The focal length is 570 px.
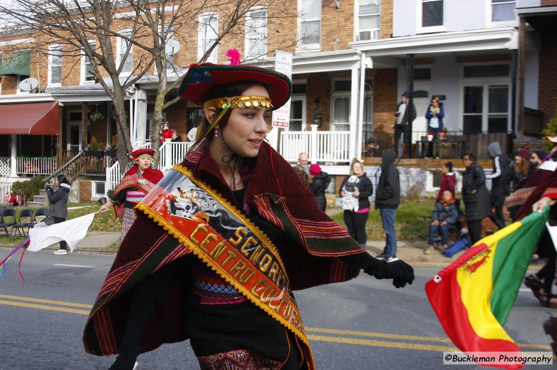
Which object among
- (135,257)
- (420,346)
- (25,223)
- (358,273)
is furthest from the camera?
(25,223)

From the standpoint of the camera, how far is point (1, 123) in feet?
86.7

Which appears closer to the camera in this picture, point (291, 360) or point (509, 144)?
point (291, 360)

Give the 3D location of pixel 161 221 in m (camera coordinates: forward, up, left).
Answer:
(2.48, -0.16, 0.51)

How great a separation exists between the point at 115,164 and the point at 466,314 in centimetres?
1959

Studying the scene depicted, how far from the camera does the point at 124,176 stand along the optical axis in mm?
8109

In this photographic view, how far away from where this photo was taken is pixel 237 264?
256 centimetres

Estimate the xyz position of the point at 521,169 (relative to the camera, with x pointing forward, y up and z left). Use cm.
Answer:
(1123, 31, -481)

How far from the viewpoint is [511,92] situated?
17375mm

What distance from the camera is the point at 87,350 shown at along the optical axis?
271cm

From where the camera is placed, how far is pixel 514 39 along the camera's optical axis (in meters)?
15.9

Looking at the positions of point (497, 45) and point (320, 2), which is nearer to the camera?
point (497, 45)

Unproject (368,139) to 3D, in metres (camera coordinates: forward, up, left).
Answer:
(18.61, 1.48, -2.95)

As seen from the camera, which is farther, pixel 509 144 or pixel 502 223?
pixel 509 144

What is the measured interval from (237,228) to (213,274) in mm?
231

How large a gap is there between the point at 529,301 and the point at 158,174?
5.23 metres

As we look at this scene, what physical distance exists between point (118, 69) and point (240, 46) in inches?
221

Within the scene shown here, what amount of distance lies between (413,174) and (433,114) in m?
1.93

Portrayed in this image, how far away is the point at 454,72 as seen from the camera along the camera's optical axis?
18.1 meters

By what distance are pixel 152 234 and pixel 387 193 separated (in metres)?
7.84

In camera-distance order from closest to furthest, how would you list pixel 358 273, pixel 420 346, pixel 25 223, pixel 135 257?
pixel 135 257
pixel 358 273
pixel 420 346
pixel 25 223

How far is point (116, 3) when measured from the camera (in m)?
14.3

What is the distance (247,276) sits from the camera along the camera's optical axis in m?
2.57
